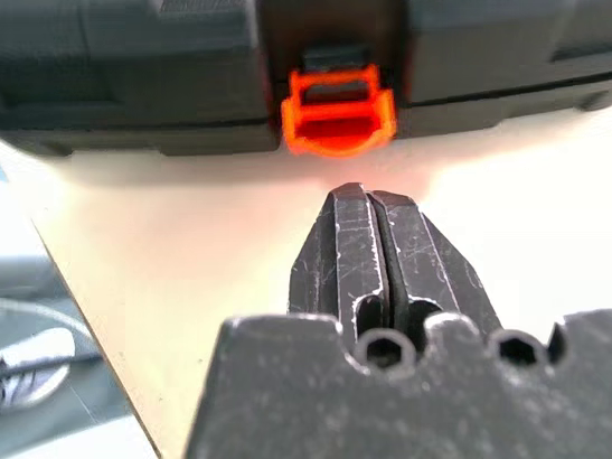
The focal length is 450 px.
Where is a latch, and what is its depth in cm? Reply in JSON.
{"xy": [335, 114], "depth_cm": 11.5}
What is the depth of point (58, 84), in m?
0.111
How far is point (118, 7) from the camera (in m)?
0.100
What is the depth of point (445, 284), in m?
0.064
